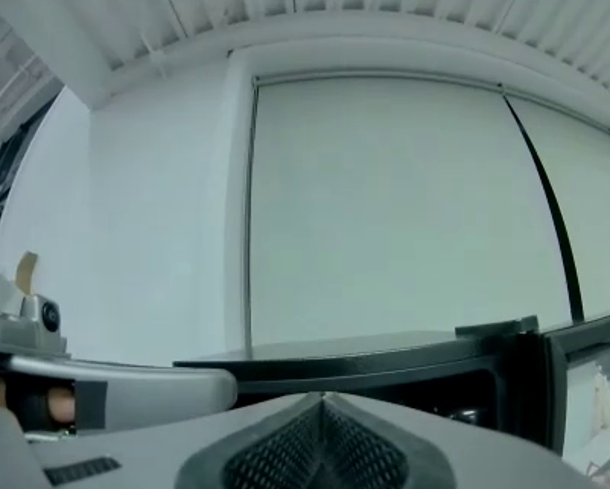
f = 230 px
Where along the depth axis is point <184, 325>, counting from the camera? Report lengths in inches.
27.9 in.
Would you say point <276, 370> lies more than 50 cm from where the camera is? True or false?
False.
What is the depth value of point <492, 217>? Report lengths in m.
0.974 m.
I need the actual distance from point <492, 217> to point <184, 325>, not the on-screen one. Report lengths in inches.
57.4 in.
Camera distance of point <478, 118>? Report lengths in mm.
1188 mm.
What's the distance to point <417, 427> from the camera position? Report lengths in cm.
6.0 cm.
